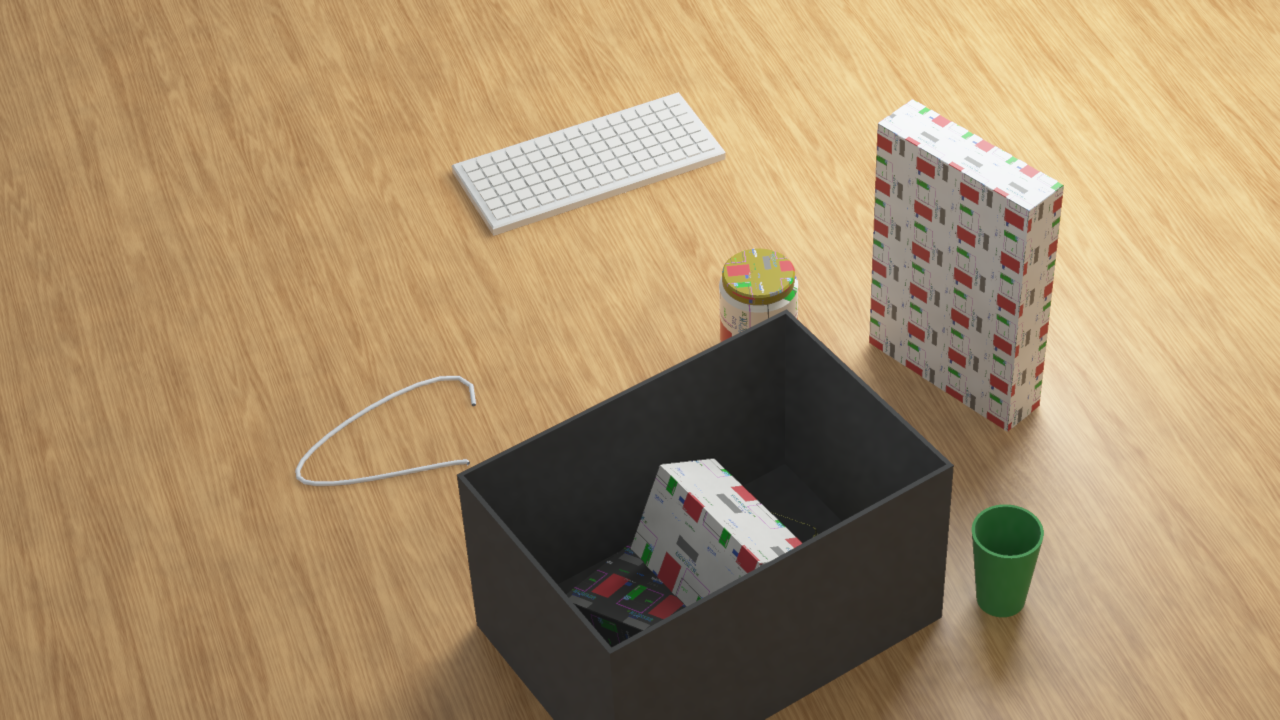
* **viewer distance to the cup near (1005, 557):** 231 centimetres.
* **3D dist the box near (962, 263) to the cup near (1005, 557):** 33 centimetres.
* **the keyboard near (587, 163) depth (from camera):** 288 centimetres.
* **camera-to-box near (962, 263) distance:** 247 centimetres.
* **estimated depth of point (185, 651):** 240 centimetres.
